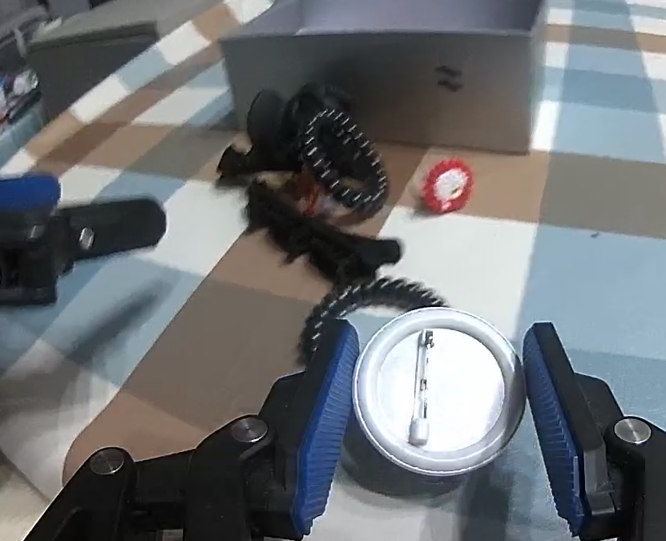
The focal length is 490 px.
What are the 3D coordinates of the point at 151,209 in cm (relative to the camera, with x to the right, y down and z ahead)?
(-6.3, -1.9, 16.3)

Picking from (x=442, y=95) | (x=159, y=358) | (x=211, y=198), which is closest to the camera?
(x=159, y=358)

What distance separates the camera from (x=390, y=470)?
131 mm

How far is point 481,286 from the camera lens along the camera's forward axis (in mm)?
173

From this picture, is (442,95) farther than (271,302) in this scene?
Yes

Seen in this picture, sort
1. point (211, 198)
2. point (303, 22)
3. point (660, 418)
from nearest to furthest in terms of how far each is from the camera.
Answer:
1. point (660, 418)
2. point (211, 198)
3. point (303, 22)

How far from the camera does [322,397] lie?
92 millimetres

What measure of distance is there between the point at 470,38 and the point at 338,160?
8.3 cm

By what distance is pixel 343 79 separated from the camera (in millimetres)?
248

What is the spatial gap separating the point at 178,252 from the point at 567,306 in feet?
0.552

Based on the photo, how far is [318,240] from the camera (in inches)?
7.71

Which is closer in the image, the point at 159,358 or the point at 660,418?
the point at 660,418

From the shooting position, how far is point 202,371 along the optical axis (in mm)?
170

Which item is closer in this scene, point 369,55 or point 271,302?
point 271,302

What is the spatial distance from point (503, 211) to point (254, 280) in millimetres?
109

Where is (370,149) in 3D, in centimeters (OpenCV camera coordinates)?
(1.7, -5.7, 23.0)

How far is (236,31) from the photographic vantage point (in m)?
0.274

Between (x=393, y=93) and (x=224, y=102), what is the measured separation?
0.168 m

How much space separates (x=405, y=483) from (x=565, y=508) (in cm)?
6.4

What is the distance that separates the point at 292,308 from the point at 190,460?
0.110m

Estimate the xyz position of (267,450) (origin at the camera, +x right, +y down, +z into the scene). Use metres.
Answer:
(-0.012, 0.030, 0.080)

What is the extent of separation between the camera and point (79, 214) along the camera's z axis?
0.450 feet

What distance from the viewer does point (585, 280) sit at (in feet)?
0.536
